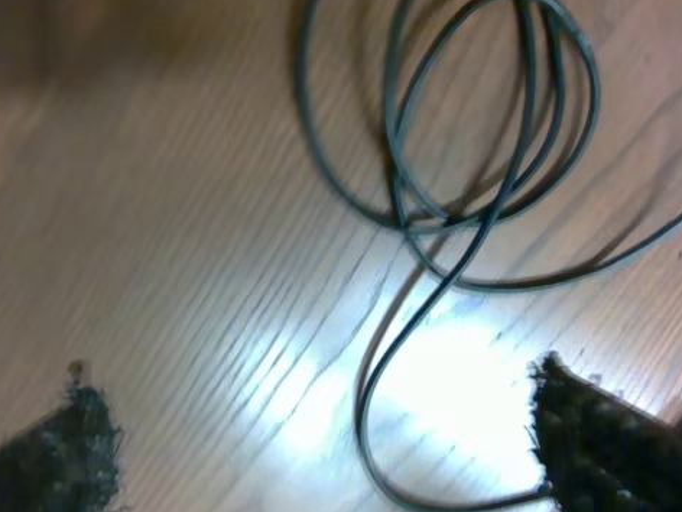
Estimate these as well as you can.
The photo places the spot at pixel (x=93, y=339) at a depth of 20.1 cm.
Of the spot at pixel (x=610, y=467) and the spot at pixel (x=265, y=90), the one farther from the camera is the spot at pixel (x=265, y=90).
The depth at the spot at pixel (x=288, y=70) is 19.3 cm.
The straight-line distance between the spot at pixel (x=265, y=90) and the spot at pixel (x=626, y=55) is 17.4 cm.
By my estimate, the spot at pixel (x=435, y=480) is 26.8 cm from the camera.
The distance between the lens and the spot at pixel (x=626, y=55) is 23.0 cm.
